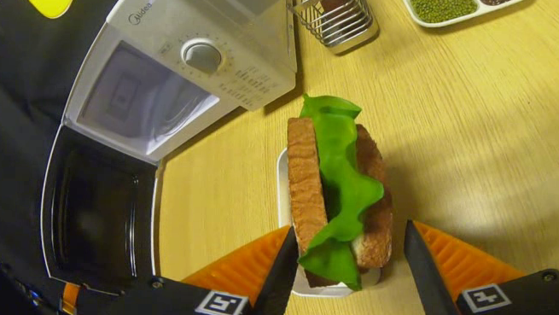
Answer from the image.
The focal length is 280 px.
The estimated depth of point <214, 90> from the camera is 327 mm.
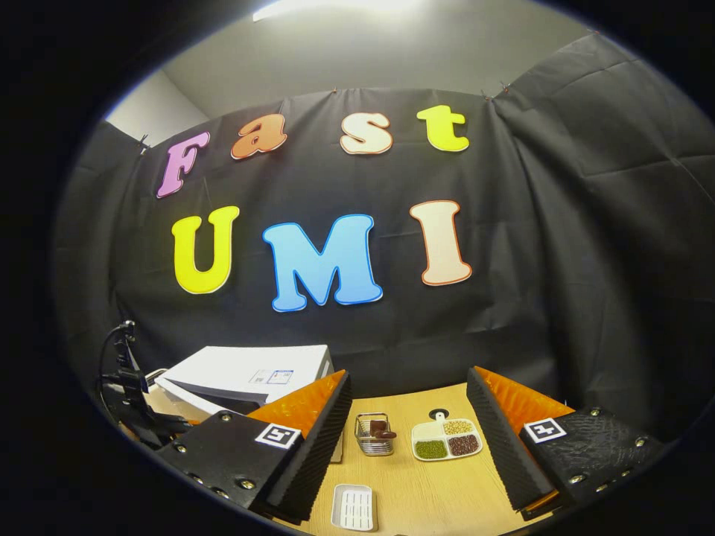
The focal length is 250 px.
The estimated depth of point <553, 188> from the camera is 532 mm.
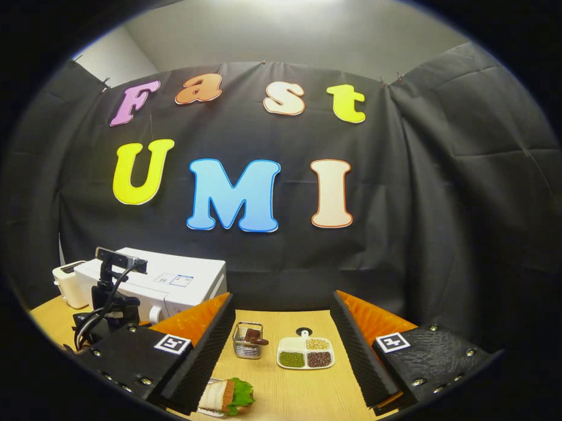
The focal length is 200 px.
The estimated depth of point <398, 160> from the camera is 723 mm.
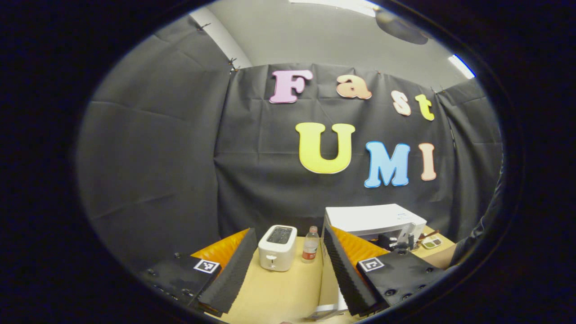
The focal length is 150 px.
The estimated depth of point <214, 75> from the camera is 699 mm.
